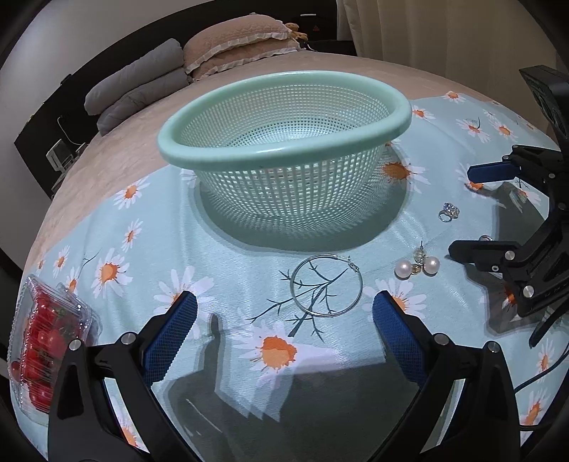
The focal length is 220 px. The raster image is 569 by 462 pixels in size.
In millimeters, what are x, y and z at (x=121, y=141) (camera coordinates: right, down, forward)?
(-504, -278, 497)

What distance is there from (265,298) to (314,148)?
0.091 m

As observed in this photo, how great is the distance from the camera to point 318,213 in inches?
6.59

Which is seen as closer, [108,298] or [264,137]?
[108,298]

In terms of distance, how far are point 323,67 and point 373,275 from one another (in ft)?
2.123

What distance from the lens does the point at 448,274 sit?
0.380 feet

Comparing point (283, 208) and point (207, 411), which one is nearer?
point (207, 411)

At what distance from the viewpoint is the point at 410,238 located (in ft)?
0.463

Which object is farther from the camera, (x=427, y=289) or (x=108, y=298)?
(x=108, y=298)

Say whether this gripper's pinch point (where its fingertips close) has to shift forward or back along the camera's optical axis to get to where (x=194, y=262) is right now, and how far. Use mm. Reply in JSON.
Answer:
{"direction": "forward", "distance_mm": 23}

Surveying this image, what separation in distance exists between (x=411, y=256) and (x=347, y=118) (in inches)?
6.61

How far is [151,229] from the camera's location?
0.186 metres

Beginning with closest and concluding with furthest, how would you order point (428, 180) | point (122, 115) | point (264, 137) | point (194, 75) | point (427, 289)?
point (427, 289), point (428, 180), point (264, 137), point (122, 115), point (194, 75)

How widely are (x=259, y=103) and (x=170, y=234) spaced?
184 mm

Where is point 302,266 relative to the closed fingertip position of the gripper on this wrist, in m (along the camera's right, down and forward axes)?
(0.012, -0.012, 0.010)

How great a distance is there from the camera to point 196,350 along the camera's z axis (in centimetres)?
11.4

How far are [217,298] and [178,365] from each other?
0.054m

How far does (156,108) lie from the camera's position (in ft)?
2.190

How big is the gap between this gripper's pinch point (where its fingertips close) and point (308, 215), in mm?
62

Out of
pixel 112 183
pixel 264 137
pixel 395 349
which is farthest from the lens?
pixel 112 183

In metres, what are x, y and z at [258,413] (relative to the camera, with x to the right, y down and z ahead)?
(-0.013, 0.095, 0.085)

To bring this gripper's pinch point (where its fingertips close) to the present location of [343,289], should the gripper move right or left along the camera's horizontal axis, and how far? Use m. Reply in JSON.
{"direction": "right", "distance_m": 0.036}

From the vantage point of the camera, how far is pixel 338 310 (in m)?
0.119

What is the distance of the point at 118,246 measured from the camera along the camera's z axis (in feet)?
0.606

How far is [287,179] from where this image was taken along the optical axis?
0.381ft

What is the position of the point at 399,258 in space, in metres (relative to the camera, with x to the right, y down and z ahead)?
(0.078, 0.018, 0.133)
